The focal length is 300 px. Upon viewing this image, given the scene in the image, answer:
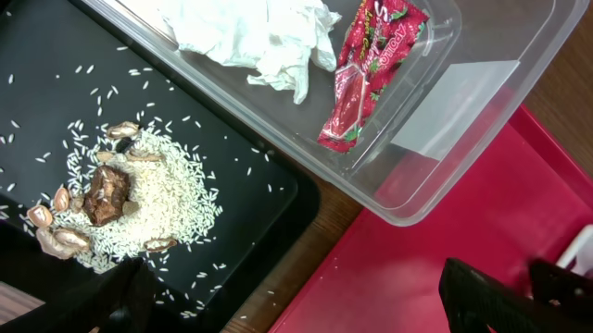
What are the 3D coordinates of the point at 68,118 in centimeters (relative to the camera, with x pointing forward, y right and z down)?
(22.7, -17.3, -3.6)

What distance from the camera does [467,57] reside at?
0.784 ft

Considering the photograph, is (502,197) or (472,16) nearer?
(472,16)

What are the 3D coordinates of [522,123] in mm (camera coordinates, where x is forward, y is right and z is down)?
(295, 226, -42)

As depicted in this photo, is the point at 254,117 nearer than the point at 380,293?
Yes

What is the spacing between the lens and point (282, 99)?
9.88 inches

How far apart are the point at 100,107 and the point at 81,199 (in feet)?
0.25

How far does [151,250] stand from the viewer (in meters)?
0.26

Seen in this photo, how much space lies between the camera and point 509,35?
0.639 feet

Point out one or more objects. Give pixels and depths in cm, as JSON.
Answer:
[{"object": "crumpled napkin", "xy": [259, 33], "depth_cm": 20.3}, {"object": "red wrapper", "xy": [365, 68], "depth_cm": 23.6}]

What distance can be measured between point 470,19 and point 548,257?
29.1 cm

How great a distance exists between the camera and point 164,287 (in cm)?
26.9

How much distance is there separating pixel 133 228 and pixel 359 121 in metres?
0.21

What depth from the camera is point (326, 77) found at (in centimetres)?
25.3

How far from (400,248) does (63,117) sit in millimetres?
320

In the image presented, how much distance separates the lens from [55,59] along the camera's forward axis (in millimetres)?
219

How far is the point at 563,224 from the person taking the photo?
34.2 centimetres

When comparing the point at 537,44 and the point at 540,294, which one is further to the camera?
the point at 540,294
